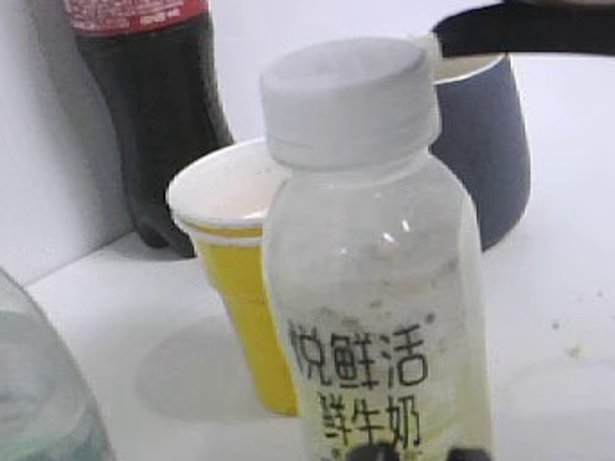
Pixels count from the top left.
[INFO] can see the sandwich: 0
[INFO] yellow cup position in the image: (240, 260)
